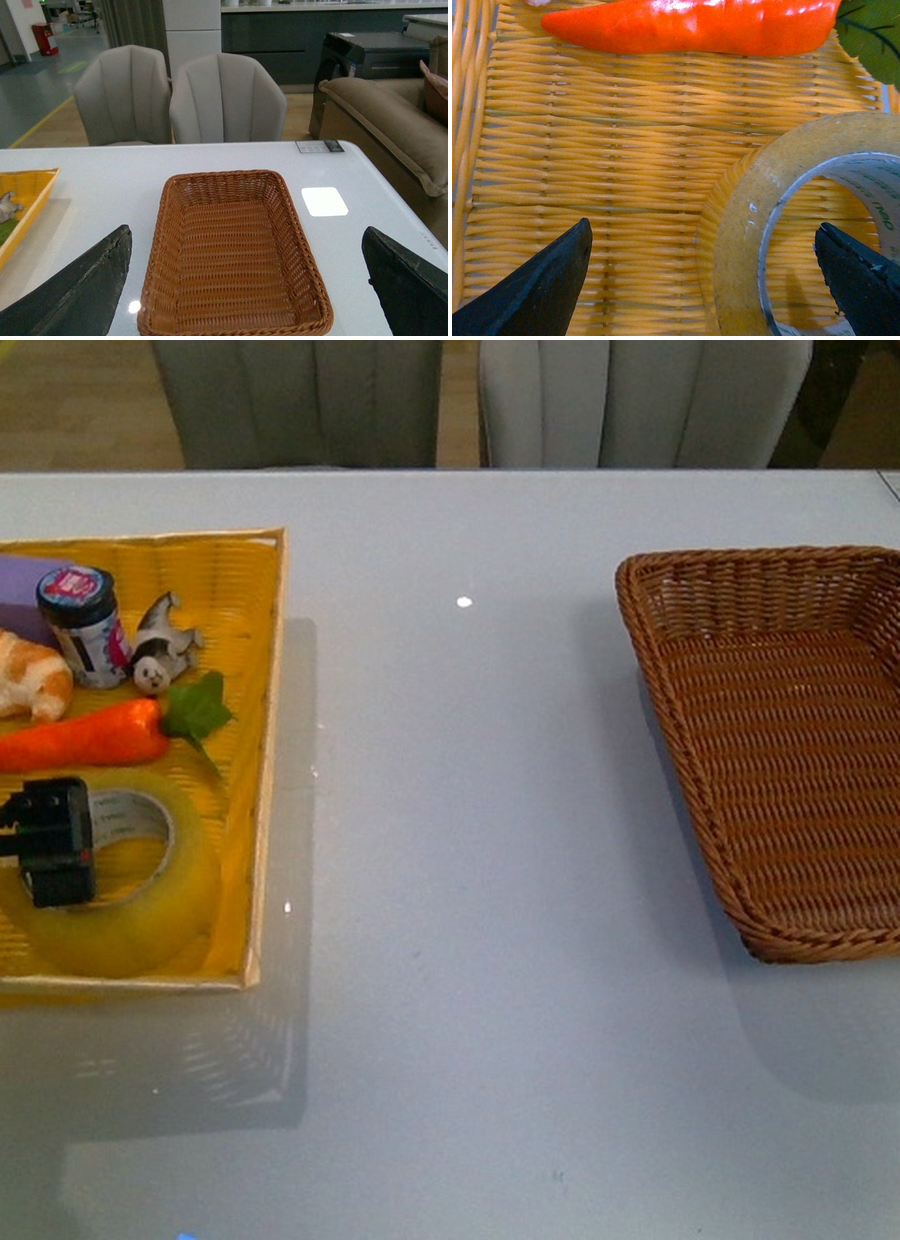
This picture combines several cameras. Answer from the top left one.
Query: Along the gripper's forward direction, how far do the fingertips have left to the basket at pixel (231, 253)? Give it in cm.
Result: 27.7 centimeters.
